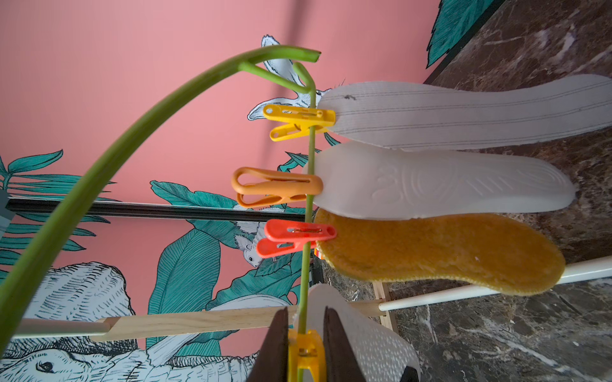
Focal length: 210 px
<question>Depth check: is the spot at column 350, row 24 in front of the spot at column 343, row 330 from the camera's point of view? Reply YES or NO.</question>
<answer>NO.</answer>
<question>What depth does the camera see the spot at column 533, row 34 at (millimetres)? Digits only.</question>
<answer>236</answer>
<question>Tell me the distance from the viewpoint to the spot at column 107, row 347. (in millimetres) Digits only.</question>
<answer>585</answer>
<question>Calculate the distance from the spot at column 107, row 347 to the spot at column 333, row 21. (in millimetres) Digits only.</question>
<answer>896</answer>
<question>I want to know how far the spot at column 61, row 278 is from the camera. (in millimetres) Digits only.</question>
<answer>614</answer>
